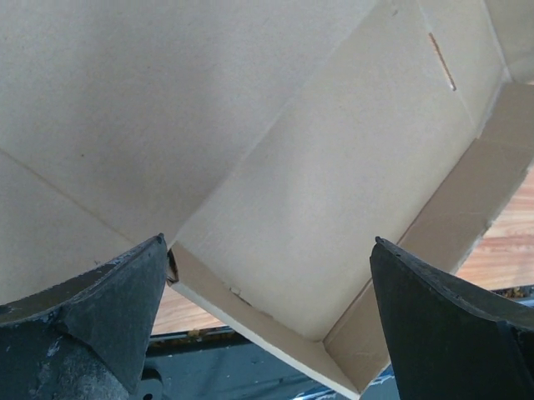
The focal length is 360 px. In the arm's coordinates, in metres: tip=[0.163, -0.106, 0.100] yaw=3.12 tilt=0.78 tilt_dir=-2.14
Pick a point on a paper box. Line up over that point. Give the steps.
Paper box: pixel (314, 192)
Where the gripper would land: (200, 196)
Offset right in the image ~ 0.088 m
Offset up in the image ~ -0.005 m
Image right, in the arm's axes = (cos(yaw), sin(yaw)) = (cos(3.12), sin(3.12)) = (-1.000, 0.022)
Image up, in the arm's axes = (-sin(yaw), cos(yaw)) = (-0.022, -1.000)
Move = offset right * image right + offset up * image up = 0.088 * (-1.000, 0.022) + (-0.005) * (-0.022, -1.000) = (-0.088, 0.007) m
Goal = tip + move = (0.163, -0.106) + (-0.088, 0.007) = (0.075, -0.099) m
Distance to move = sqrt((-0.088)**2 + 0.007**2) = 0.088 m
Lined up before moving (within 0.02 m)? 0.088 >= 0.02, so no
